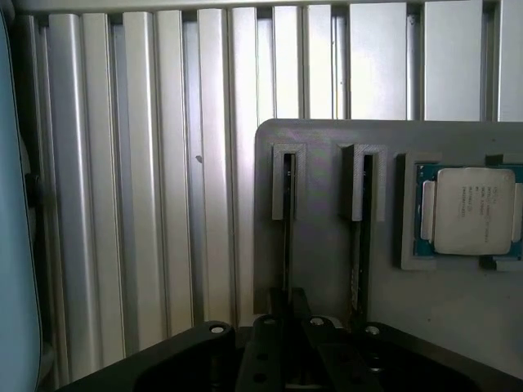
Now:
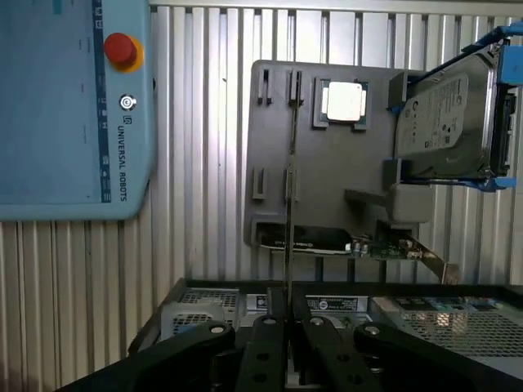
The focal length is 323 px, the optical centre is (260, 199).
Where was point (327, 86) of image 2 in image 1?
[432, 179]
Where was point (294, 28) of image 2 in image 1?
[346, 44]
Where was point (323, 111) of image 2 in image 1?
[423, 236]
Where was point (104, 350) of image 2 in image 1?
out of view
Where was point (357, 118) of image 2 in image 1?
[504, 249]
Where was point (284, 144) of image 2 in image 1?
[333, 301]
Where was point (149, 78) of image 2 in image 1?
[12, 189]
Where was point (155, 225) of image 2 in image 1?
out of view
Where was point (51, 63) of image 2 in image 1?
out of view
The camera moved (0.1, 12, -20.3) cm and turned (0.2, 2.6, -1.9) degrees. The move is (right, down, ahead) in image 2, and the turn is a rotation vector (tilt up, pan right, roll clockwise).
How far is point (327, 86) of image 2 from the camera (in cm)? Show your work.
In image 1: (432, 179)
Lens distortion: small
Corrected for the turn = (432, 179) rotated by (-0.2, -2.6, 1.9) degrees = (414, 186)
Parallax in y = 186 − 86 = 100 px
Pixels from centre = 186 − 199 = -13 px
Depth = (focal length × move down − pixels from centre × move ahead) / parallax = (323 × 12 − (-13) × (-20.3)) / 100 = (3876 − 263.9) / 100 = 3612.1 / 100 = 36.1 cm
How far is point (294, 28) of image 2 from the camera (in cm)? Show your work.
In image 1: (346, 44)
Lens distortion: small
Corrected for the turn = (346, 44) rotated by (-0.2, -2.6, 1.9) degrees = (335, 50)
Parallax in x = 335 − 294 = 41 px
Pixels from centre = 335 − 260 = 75 px
Depth = (focal length × move right − pixels from centre × move ahead) / parallax = (323 × 0.1 − 75 × (-20.3)) / 41 = (32.3 − (-1522.5)) / 41 = 1554.8 / 41 = 37.9 cm
